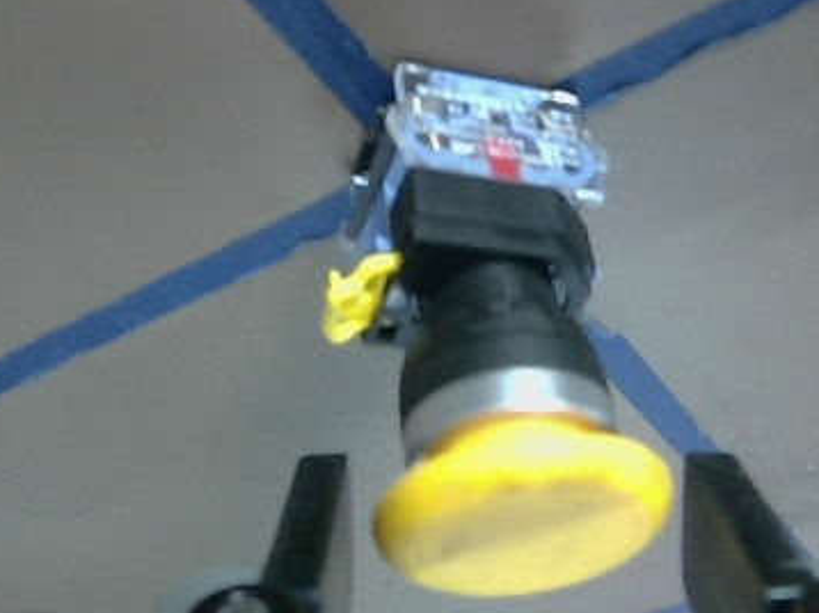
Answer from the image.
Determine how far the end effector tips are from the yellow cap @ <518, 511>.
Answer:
0.4 inches.
